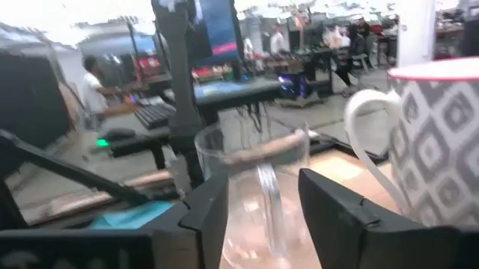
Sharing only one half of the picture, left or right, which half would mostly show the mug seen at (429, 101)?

Right

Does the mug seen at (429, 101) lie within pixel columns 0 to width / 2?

No

